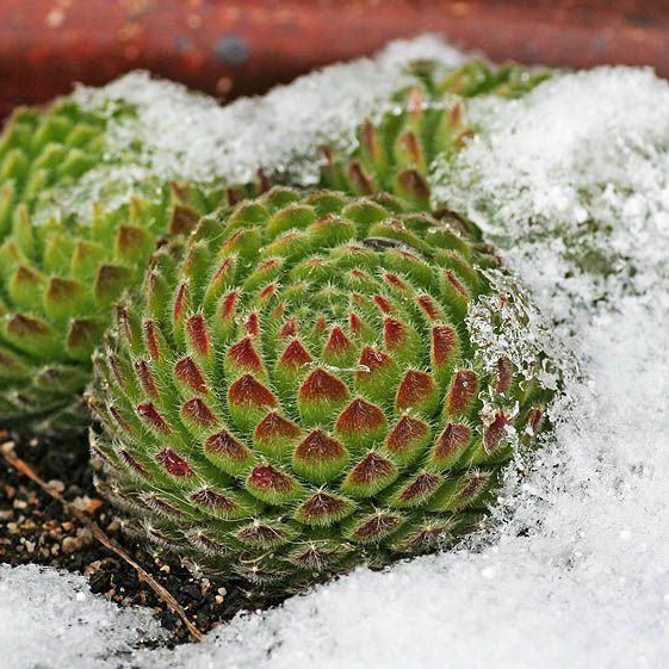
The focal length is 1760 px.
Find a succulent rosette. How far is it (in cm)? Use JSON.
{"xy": [315, 385], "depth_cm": 18.2}
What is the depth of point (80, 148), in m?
0.22
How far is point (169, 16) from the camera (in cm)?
26.0
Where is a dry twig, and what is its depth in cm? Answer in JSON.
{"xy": [73, 512], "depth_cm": 21.5}
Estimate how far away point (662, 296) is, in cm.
21.1
